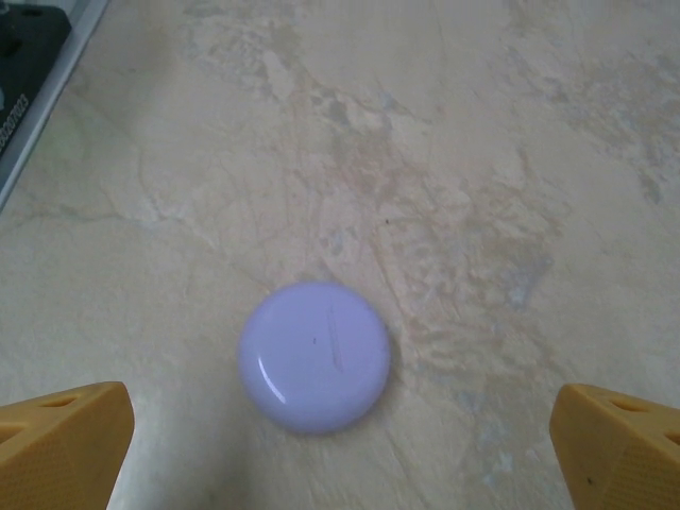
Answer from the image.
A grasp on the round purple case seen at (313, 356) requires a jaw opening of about 0.048 metres.
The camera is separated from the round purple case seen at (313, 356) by 0.128 metres.
